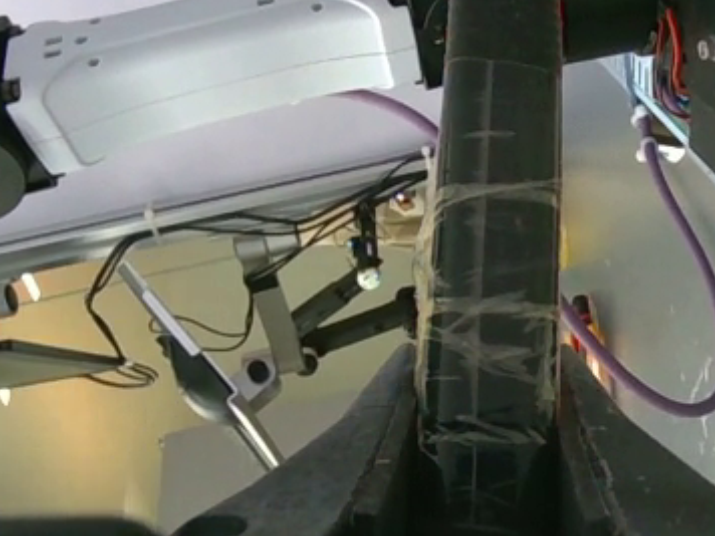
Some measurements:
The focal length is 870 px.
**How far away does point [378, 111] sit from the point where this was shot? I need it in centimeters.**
approximately 82.8 cm

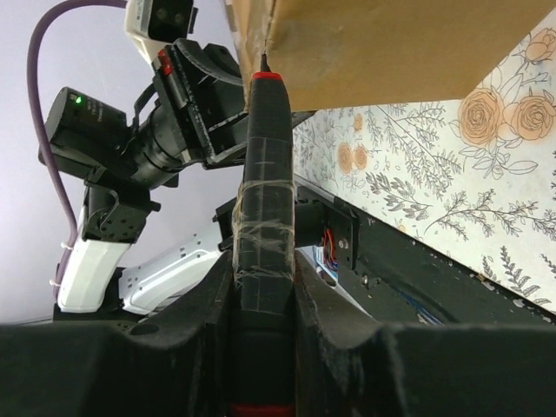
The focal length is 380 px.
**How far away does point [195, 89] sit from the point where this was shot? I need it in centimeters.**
approximately 28.4 cm

